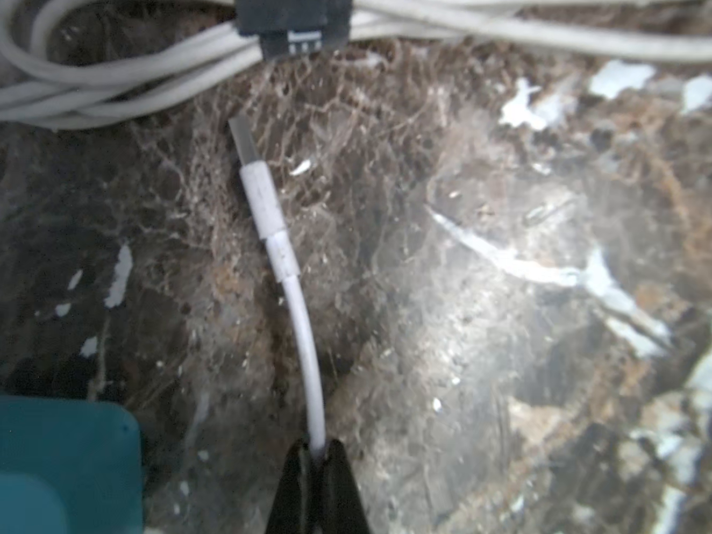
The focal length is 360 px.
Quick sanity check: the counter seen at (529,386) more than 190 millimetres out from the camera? No.
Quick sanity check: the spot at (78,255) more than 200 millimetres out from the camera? No.
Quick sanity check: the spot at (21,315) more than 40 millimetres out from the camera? Yes.
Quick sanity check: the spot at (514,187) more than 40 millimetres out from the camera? Yes.
